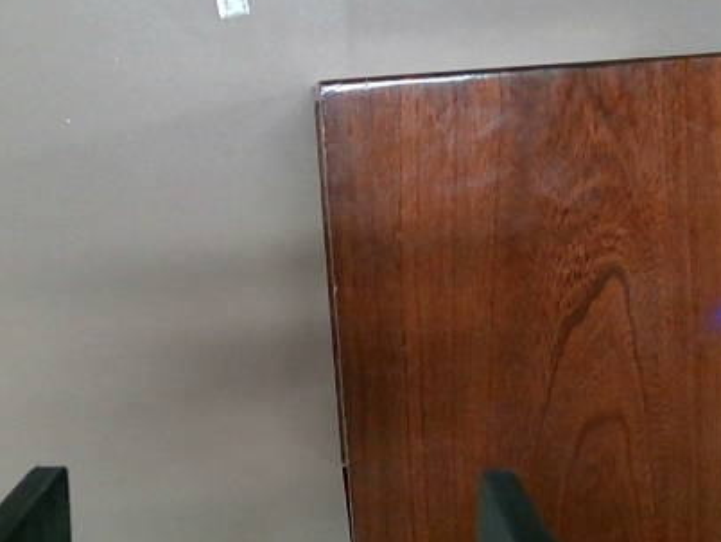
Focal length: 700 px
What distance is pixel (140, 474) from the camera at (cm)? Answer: The z-distance from the camera to pixel (140, 474) is 61.9 centimetres.
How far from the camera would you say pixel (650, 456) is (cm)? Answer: From the lens, pixel (650, 456) is about 43.0 centimetres away.
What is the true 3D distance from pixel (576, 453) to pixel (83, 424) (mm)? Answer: The real-world distance between pixel (576, 453) and pixel (83, 424) is approximately 411 millimetres.
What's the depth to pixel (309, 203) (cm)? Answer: The camera is separated from pixel (309, 203) by 57.7 centimetres.
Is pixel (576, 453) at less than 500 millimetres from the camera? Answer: Yes
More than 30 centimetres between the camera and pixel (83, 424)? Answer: Yes
